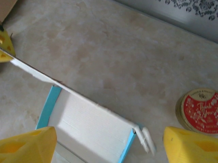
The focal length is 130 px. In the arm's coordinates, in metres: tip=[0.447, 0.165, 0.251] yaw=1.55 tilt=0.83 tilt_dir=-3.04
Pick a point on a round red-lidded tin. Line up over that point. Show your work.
Round red-lidded tin: at (199, 110)
Where the gripper would land: (122, 133)
Gap right in the picture ≈ 0.161 m
Gap up in the picture ≈ 0.044 m
Picture right, in the arm's axes = (cos(yaw), sin(yaw)) = (cos(1.55), sin(1.55)) = (0.021, 1.000)
Picture up, in the arm's axes = (-sin(yaw), cos(yaw)) = (-1.000, 0.021)
Move = gap right × picture right + gap up × picture up = 0.161 × (0.021, 1.000) + 0.044 × (-1.000, 0.021) = (-0.041, 0.162) m
Goal = tip + move = (0.447, 0.165) + (-0.041, 0.162) = (0.406, 0.327) m
Length of the move = √((-0.041)² + 0.162²) = 0.167 m
Lined up already (within 0.02 m)? 0.167 ≥ 0.02, so no
